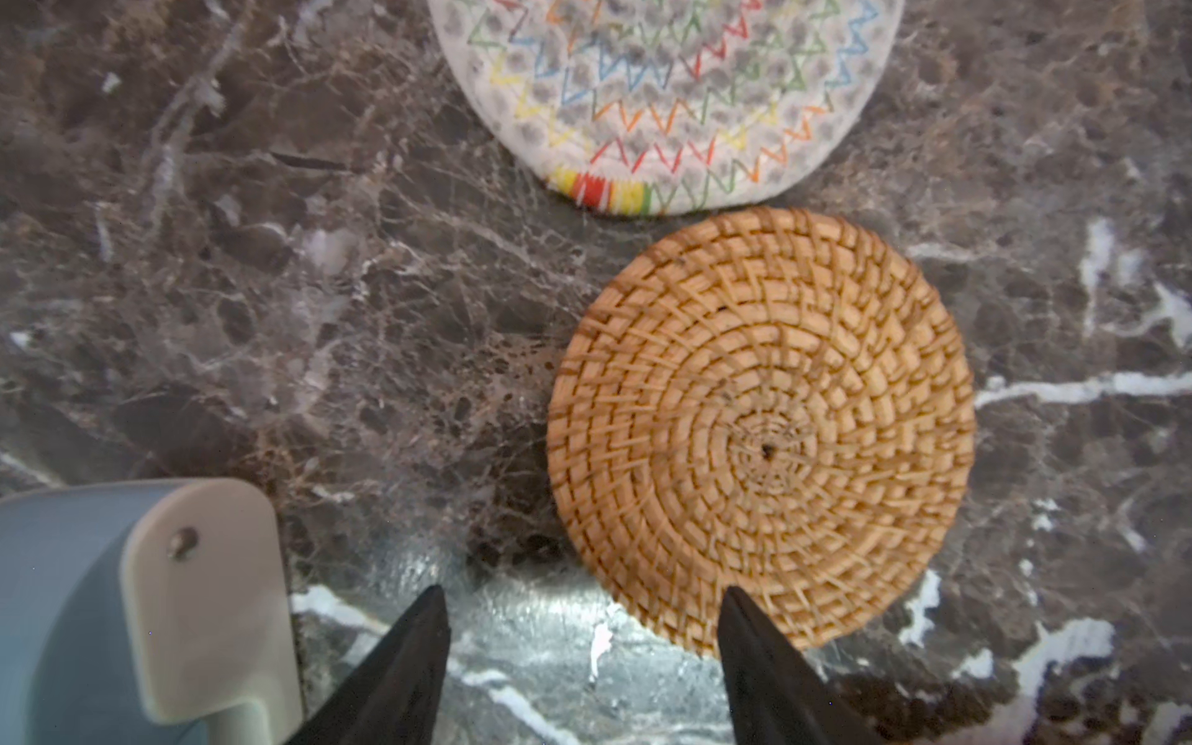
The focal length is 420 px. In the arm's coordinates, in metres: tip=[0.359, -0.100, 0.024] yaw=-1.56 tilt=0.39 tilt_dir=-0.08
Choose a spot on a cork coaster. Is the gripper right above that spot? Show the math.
Cork coaster: pixel (759, 436)
Spot straight below the gripper: (574, 572)
Offset right in the image ≈ 0.047 m
Offset up in the image ≈ 0.035 m
Image right, in the arm's axes = (cos(yaw), sin(yaw)) = (cos(-1.56), sin(-1.56)) = (0.011, -1.000)
Image up, in the arm's axes = (-sin(yaw), cos(yaw)) = (1.000, 0.011)
Move = offset right × image right + offset up × image up = 0.047 × (0.011, -1.000) + 0.035 × (1.000, 0.011) = (0.036, -0.047) m
Goal = tip + move = (0.359, -0.100) + (0.036, -0.047) = (0.395, -0.147) m
Length of the move = √(0.036² + (-0.047)²) = 0.059 m
Lined up (within 0.02 m)? 0.059 ≥ 0.02, so no
